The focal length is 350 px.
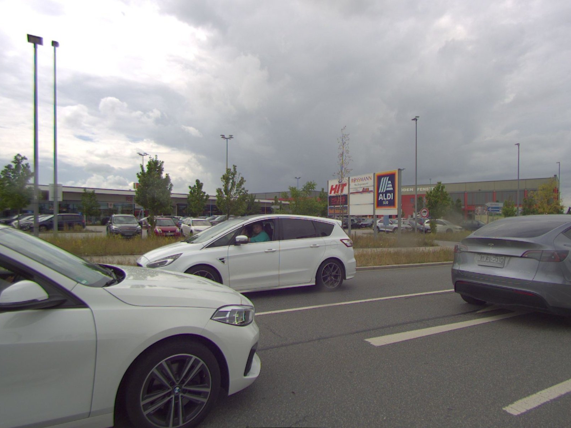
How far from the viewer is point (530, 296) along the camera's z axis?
15.9ft

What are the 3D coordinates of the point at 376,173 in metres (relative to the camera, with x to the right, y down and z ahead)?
(6.15, -2.63, 23.69)

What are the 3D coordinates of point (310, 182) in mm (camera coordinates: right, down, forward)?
(1329, -1616, 18801)

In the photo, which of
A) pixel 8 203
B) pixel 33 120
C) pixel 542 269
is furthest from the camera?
pixel 8 203

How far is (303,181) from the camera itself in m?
18.7

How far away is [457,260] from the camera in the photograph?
5.73 metres

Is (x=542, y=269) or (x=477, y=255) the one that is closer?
(x=542, y=269)

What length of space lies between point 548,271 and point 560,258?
22 centimetres

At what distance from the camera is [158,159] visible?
2142cm

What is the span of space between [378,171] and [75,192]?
61.3 m

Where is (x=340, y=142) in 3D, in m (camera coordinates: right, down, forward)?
(3.26, -4.03, 20.77)

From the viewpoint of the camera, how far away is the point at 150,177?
20483mm

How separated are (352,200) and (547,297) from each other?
837 inches

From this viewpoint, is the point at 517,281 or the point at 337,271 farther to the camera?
the point at 337,271

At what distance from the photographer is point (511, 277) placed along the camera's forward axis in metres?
5.01

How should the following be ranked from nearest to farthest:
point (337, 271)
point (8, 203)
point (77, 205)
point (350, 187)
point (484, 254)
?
1. point (484, 254)
2. point (337, 271)
3. point (350, 187)
4. point (8, 203)
5. point (77, 205)

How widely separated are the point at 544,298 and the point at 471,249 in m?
1.16

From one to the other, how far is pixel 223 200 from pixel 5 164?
20.4m

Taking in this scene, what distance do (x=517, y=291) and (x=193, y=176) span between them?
4159 centimetres

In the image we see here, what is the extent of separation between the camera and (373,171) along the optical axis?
23878 millimetres

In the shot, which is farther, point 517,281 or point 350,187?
point 350,187

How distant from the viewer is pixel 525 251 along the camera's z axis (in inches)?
196

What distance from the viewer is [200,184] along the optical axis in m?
43.8
